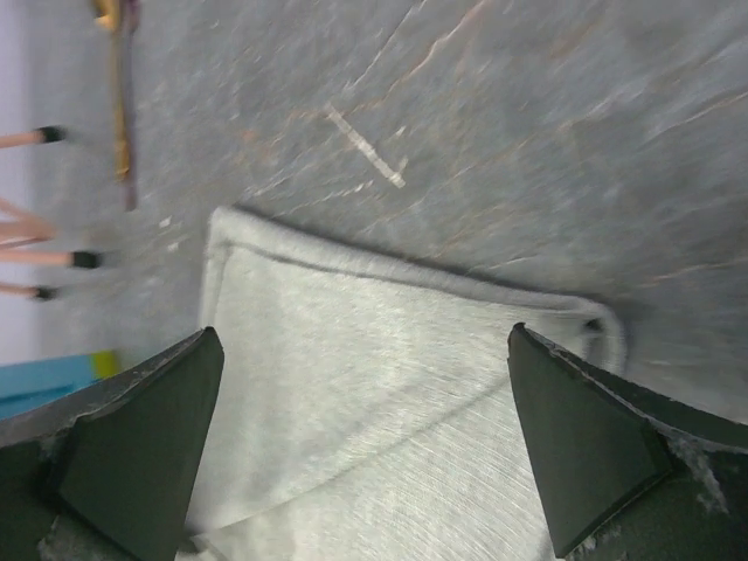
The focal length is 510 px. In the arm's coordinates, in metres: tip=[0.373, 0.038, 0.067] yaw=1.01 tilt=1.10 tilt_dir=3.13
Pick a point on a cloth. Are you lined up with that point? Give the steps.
Cloth: at (366, 464)
Going straight down, the gripper lands at: (489, 322)
Offset right in the image ≈ -0.071 m
Offset up in the image ≈ -0.075 m
Image right, in the arm's axes = (cos(yaw), sin(yaw)) = (cos(1.01), sin(1.01)) = (0.532, 0.847)
Image up, in the arm's axes = (-sin(yaw), cos(yaw)) = (-0.847, 0.532)
Move = offset right * image right + offset up * image up = -0.071 * (0.532, 0.847) + (-0.075) * (-0.847, 0.532) = (0.026, -0.100) m
New position = tip + move = (0.373, 0.038) + (0.026, -0.100) = (0.399, -0.062) m
Length of the move = sqrt(0.026^2 + (-0.100)^2) = 0.103 m
Lined up (within 0.02 m)? 0.103 >= 0.02, so no
